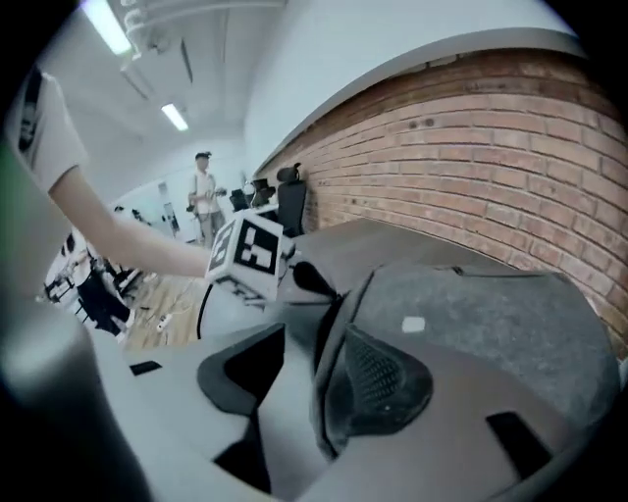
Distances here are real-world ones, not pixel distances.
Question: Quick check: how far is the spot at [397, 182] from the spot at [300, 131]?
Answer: Approximately 39 inches.

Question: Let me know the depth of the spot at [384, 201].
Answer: Approximately 27 inches.

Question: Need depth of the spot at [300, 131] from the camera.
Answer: Approximately 42 inches.

